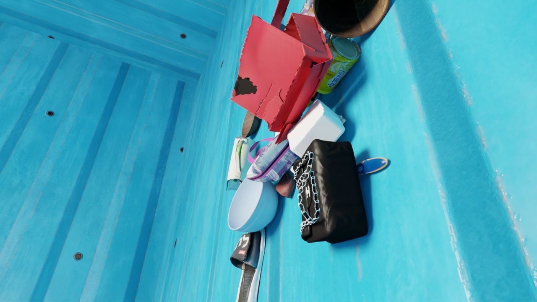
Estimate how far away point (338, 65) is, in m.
0.723
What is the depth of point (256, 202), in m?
0.873
